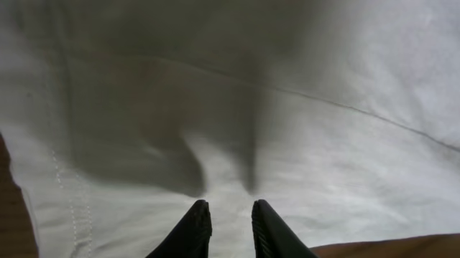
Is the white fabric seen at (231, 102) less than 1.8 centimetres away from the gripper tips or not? nope
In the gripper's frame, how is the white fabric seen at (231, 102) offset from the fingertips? right by 0.1 centimetres / up by 4.3 centimetres / forward by 1.2 centimetres
